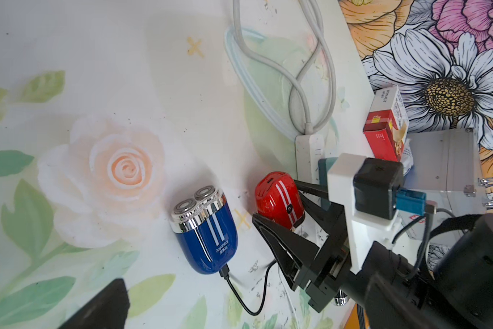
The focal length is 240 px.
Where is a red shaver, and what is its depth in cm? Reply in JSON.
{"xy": [278, 196], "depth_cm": 26.8}
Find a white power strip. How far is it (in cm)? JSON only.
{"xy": [308, 155], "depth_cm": 34.6}
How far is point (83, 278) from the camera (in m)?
0.182
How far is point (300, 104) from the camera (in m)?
0.373
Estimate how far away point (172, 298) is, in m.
0.226
